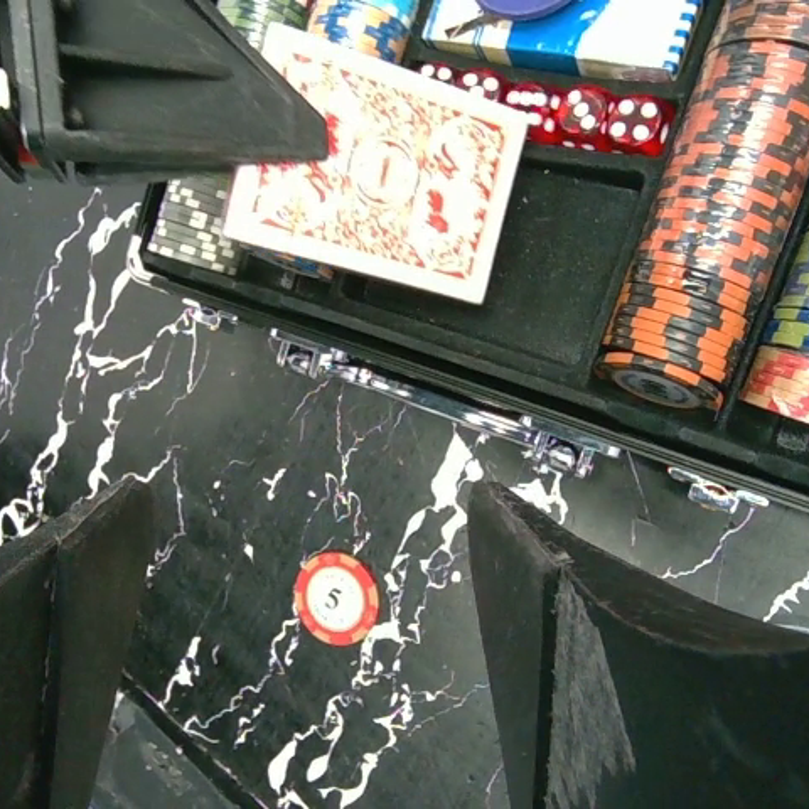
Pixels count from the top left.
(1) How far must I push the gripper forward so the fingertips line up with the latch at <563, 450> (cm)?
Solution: For the fingertips to be even with the latch at <563, 450>, the arm must advance 6.3 cm.
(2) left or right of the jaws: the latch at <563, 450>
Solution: In the photo, the latch at <563, 450> is found to the right of the gripper.
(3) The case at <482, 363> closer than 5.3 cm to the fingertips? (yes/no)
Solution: no
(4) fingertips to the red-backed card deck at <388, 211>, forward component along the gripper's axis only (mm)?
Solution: The axial distance from the jaws to the red-backed card deck at <388, 211> is 121 mm.
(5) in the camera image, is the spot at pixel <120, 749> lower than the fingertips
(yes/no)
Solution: Yes.
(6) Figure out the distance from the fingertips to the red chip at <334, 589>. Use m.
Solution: From the end effector fingertips to the red chip at <334, 589> it is 0.176 m.
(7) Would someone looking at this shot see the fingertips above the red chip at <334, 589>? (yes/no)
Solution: Yes.
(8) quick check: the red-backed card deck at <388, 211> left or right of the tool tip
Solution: The lateral correction needed for the red-backed card deck at <388, 211> is to the right.
